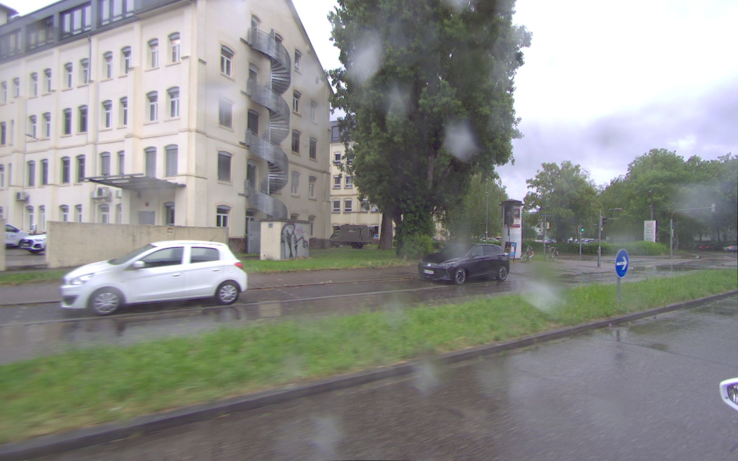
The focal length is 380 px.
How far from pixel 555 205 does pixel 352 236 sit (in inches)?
995

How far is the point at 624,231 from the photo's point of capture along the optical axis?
26.3 ft

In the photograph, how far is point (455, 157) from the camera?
2067 centimetres

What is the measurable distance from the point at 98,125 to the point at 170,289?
89.8 ft

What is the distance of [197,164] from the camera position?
24.8 m

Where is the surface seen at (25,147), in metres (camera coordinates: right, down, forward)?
(-29.92, -7.16, 32.73)

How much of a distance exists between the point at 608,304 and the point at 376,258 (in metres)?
12.6

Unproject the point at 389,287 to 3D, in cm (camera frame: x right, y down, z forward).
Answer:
(56, 169, 1224)

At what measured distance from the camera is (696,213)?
5480cm

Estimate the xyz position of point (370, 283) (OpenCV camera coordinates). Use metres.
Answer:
(-0.04, 1.65, 12.94)

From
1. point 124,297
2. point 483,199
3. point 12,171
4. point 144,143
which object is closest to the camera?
point 124,297

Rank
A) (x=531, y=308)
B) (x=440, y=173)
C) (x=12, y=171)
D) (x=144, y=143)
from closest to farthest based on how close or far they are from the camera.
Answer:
(x=531, y=308), (x=440, y=173), (x=144, y=143), (x=12, y=171)

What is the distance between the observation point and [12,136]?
32.6 metres

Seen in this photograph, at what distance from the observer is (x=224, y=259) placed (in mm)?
9251

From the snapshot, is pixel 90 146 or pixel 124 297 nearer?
pixel 124 297

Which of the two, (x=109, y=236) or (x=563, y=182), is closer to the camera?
(x=109, y=236)

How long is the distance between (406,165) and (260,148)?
13014 mm

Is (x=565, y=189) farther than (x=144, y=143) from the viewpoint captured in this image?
Yes

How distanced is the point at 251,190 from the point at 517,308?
24.7 m

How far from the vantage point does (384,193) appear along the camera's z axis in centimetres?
2060

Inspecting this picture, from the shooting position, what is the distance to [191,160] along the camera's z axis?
2459cm

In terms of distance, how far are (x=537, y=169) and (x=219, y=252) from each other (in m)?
45.6

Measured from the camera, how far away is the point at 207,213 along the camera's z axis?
26022 mm
